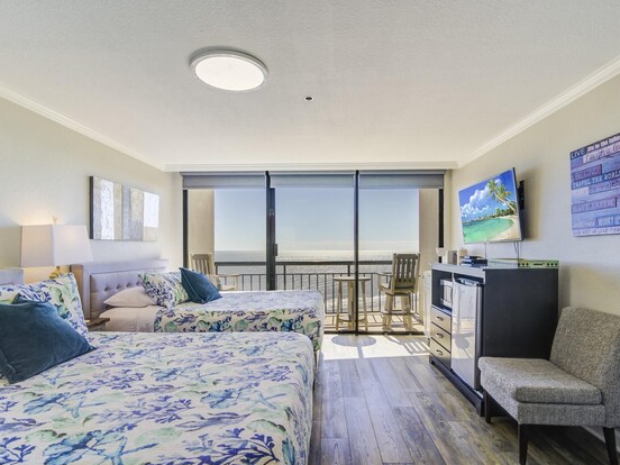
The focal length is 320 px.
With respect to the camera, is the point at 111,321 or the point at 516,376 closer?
the point at 516,376

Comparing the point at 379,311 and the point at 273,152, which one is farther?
the point at 379,311

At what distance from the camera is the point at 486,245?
11.7ft

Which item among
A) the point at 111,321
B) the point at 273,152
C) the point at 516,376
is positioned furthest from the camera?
the point at 273,152

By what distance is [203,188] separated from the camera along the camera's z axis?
16.1 feet

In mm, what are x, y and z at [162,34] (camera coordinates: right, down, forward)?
(-768, -1034, 1701)

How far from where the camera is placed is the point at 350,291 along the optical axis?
190 inches

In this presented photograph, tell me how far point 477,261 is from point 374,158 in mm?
1881

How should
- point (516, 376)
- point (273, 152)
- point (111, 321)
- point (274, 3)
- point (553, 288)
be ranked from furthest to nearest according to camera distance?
point (273, 152) → point (111, 321) → point (553, 288) → point (516, 376) → point (274, 3)

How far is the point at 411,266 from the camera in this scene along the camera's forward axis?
4531 mm

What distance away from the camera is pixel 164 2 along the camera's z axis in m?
1.48

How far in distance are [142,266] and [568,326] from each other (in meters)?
4.10

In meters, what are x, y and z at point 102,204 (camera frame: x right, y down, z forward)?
(-2.13, -0.28, 3.36)

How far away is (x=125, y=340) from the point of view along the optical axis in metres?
2.06

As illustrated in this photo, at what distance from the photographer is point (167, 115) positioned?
2811mm

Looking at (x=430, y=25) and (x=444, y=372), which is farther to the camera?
(x=444, y=372)

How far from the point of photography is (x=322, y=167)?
14.9 ft

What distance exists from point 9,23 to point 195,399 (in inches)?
79.9

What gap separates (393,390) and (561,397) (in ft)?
4.23

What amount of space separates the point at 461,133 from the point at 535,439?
2643mm

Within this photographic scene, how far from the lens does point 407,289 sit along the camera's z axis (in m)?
4.58

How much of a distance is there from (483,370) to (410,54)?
2126 millimetres

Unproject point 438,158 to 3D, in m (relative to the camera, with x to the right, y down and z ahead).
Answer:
(1.74, -0.99, 4.30)
